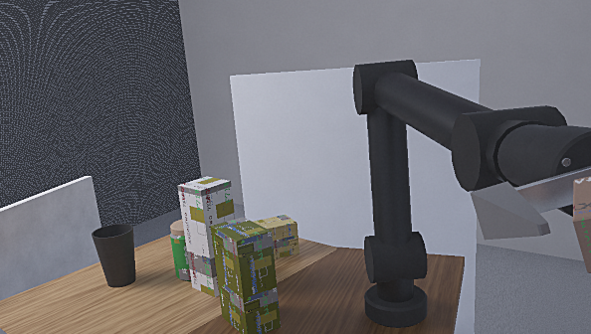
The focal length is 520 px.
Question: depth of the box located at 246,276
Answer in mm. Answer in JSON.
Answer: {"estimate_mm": 799}

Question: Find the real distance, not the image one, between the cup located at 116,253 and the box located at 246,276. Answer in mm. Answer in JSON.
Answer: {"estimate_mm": 352}

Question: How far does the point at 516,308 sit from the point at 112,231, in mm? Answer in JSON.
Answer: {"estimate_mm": 2000}

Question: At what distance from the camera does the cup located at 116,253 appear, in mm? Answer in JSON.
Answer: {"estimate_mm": 1014}

